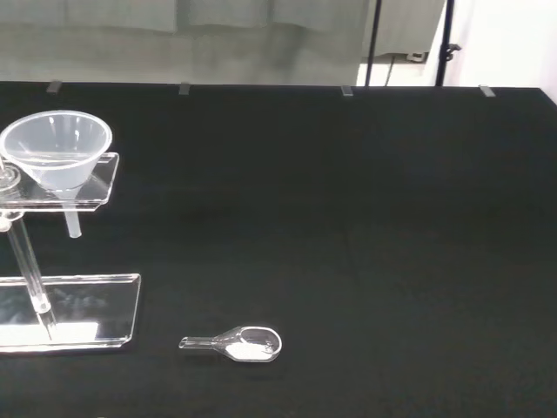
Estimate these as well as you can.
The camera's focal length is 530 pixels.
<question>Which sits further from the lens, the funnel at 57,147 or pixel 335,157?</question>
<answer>Farther: pixel 335,157</answer>
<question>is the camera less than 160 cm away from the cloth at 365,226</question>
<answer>yes</answer>
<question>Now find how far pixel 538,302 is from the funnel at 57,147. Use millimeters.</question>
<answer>Roughly 566 mm in a straight line.</answer>
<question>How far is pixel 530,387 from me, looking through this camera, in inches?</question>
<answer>Somewhere near 22.0 in.</answer>
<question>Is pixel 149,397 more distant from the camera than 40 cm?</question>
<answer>yes</answer>
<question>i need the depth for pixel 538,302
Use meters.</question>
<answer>0.650 m or so.</answer>
